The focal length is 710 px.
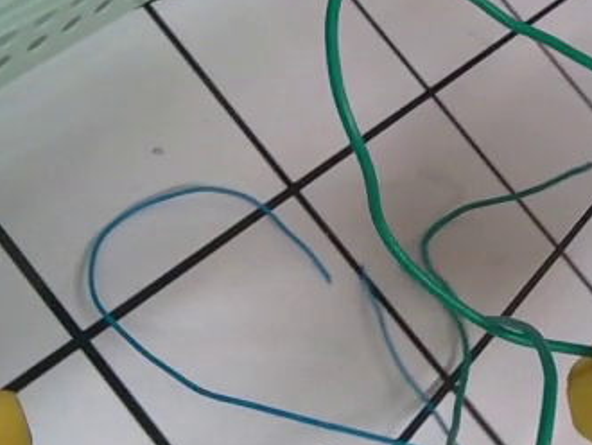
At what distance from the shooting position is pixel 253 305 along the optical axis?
0.26 meters

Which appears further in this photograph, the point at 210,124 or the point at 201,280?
the point at 210,124

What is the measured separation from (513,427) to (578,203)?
130mm

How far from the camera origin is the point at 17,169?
0.25 m

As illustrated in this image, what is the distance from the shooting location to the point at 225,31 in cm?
30.5

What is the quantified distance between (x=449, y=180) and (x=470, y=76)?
0.227 feet

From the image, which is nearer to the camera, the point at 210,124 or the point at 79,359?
the point at 79,359

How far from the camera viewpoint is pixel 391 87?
13.14 inches

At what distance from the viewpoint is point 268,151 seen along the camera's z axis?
0.29 metres

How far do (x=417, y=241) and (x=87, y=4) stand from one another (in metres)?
0.16

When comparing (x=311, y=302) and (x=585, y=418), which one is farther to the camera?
(x=311, y=302)

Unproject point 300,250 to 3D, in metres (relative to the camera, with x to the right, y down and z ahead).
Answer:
(0.002, 0.010, 0.280)

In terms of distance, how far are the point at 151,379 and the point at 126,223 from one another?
5.4 centimetres

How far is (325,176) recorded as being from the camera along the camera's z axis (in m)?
0.30

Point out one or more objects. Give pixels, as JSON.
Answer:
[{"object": "blue cable", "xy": [92, 275]}, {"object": "green cable", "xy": [338, 65]}]

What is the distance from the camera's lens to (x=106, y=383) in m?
0.23

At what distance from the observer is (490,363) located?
0.30 meters

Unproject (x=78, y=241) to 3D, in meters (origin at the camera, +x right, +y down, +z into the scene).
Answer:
(-0.072, 0.006, 0.247)
